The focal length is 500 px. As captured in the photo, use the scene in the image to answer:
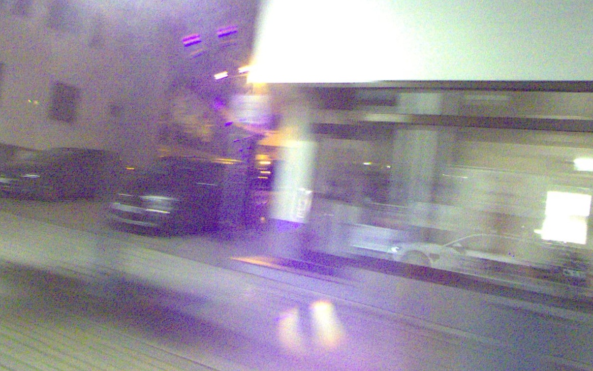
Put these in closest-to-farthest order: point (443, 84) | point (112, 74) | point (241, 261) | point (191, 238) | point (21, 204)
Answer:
point (443, 84) → point (241, 261) → point (191, 238) → point (21, 204) → point (112, 74)

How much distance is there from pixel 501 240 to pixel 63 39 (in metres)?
15.9

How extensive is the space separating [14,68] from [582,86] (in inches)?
612

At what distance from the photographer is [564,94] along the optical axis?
625cm

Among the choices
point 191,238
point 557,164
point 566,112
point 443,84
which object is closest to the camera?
point 443,84

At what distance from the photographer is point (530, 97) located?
6546mm

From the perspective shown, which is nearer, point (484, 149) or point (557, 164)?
point (484, 149)

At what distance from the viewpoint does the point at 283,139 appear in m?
35.3

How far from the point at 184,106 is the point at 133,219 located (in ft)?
62.6

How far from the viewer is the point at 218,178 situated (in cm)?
1306

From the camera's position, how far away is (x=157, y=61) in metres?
21.2

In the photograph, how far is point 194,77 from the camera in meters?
39.5

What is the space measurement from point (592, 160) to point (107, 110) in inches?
627

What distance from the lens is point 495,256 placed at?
6456 millimetres

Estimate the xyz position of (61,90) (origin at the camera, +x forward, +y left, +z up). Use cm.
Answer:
(1694, 827, 322)

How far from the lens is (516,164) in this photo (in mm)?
11825

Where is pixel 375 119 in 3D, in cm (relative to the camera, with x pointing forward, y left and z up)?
(693, -106, 86)

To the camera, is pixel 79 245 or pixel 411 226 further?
pixel 79 245

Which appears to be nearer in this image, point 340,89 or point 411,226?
point 411,226

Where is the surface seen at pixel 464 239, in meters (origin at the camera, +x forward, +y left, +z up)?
(6.61, -2.12, -0.66)

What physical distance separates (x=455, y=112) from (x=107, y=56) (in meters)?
14.9

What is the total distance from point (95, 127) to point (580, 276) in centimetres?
1688

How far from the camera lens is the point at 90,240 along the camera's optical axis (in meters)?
8.68
